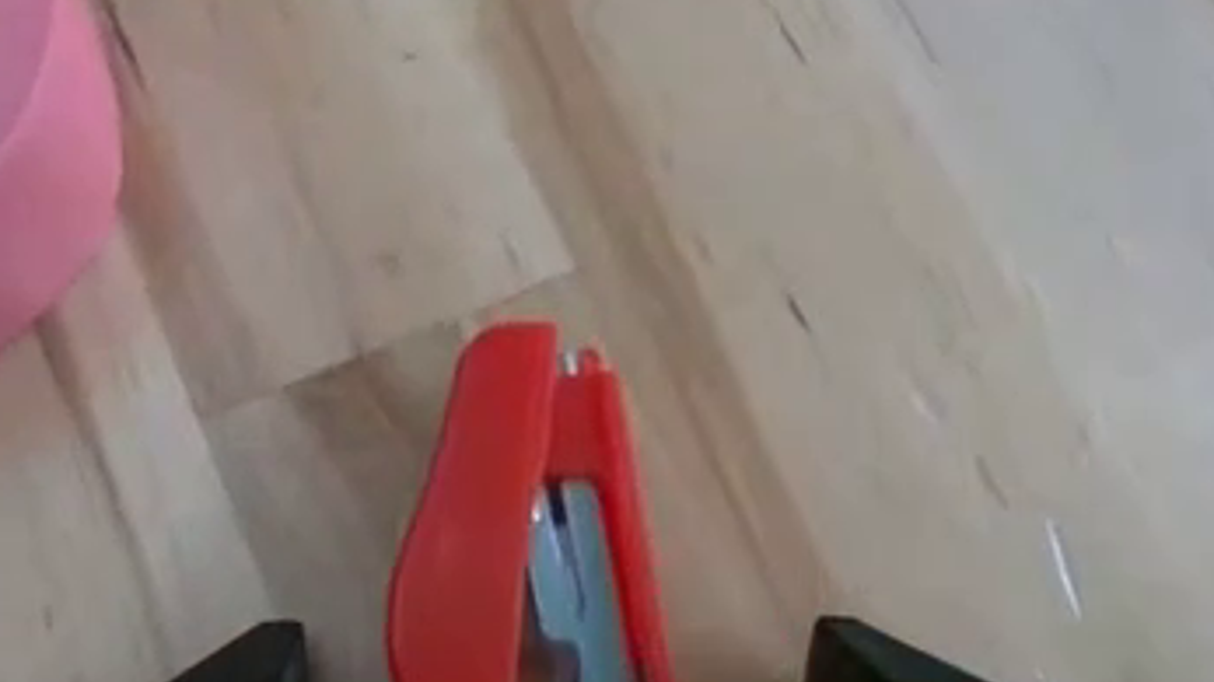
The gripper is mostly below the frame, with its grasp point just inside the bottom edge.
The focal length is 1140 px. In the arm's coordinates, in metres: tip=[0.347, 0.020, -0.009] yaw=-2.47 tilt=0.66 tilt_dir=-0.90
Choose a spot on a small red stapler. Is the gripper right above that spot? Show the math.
Small red stapler: at (526, 550)
Where the gripper would land: (570, 662)
Error right in the picture ≈ -0.005 m
Error up in the picture ≈ 0.009 m
Picture right, in the arm's axes = (cos(yaw), sin(yaw)) = (cos(-2.47), sin(-2.47)) = (-0.783, -0.622)
Picture up, in the arm's axes = (-sin(yaw), cos(yaw)) = (0.622, -0.783)
Move = error right × picture right + error up × picture up = -0.005 × (-0.783, -0.622) + 0.009 × (0.622, -0.783) = (0.010, -0.004) m
New position = tip + move = (0.347, 0.020) + (0.010, -0.004) = (0.357, 0.016) m
Distance to move = √(0.010² + (-0.004)²) = 0.011 m
Lined up (within 0.02 m)? 0.011 < 0.02, so yes
